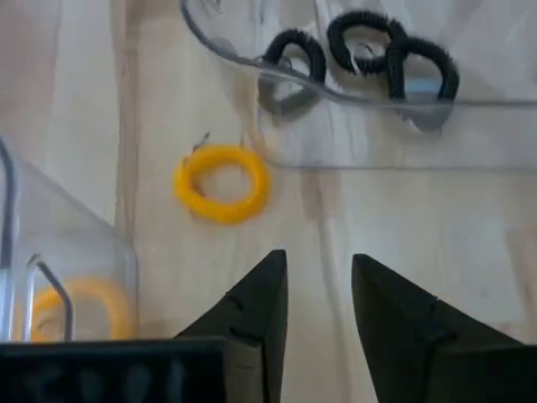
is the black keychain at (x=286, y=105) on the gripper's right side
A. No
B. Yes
A. No
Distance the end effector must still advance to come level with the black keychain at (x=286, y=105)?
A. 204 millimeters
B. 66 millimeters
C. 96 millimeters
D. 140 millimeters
D. 140 millimeters
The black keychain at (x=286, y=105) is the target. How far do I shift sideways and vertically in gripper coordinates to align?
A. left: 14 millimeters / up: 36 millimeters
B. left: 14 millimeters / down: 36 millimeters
A. left: 14 millimeters / up: 36 millimeters
